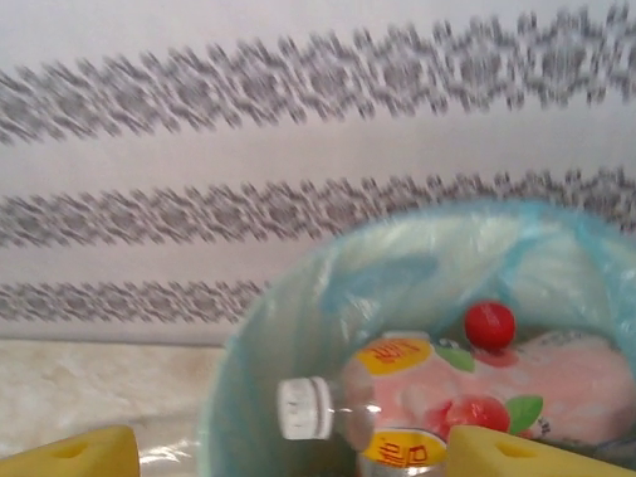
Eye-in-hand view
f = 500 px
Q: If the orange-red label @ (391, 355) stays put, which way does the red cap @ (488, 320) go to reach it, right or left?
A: Left
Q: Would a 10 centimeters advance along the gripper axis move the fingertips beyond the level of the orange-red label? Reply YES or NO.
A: NO
